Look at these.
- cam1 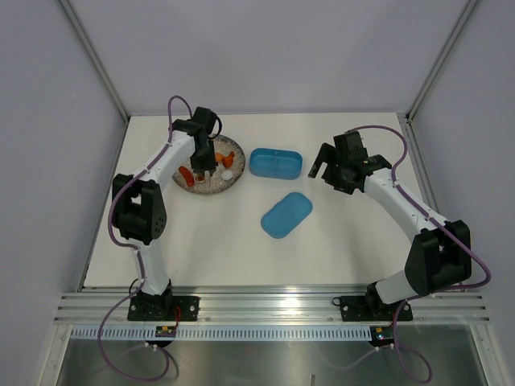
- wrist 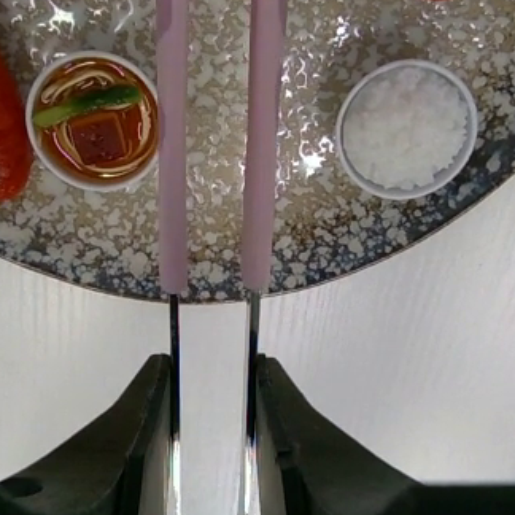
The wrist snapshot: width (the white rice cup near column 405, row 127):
4.3 centimeters
